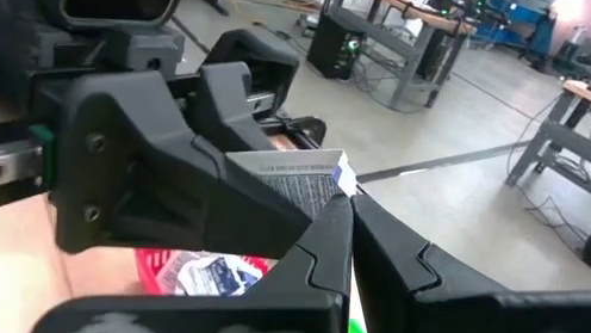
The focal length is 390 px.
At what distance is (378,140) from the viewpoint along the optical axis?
2.827 m

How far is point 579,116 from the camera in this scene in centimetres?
251.1

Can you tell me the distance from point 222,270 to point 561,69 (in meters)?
5.547

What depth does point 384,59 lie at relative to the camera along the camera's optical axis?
142.33 inches

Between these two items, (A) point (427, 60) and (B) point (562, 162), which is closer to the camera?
(B) point (562, 162)

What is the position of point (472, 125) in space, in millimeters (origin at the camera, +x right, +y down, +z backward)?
(1701, -390, -3594)

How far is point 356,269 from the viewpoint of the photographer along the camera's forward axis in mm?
94

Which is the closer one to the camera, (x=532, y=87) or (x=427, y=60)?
(x=427, y=60)

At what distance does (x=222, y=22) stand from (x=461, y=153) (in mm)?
2731

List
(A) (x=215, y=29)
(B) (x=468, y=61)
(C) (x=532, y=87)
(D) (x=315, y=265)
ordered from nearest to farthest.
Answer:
(D) (x=315, y=265)
(A) (x=215, y=29)
(C) (x=532, y=87)
(B) (x=468, y=61)

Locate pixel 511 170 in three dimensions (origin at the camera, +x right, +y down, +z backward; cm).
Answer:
(168.1, 2.8, -289.4)

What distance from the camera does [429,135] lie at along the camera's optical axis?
10.333ft

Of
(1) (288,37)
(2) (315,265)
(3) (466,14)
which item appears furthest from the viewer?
(1) (288,37)

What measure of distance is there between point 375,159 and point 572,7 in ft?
12.312

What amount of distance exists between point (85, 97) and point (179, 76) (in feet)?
0.184

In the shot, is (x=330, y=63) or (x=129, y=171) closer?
(x=129, y=171)

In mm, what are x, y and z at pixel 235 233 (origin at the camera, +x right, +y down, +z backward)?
(-18, 20, -120)

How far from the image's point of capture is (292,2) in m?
5.148

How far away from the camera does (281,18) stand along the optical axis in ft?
15.632

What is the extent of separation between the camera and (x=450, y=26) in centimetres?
306.8

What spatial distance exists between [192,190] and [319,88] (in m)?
3.291

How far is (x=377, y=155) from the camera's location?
8.618 feet

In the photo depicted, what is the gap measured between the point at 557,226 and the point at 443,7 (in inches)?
78.47
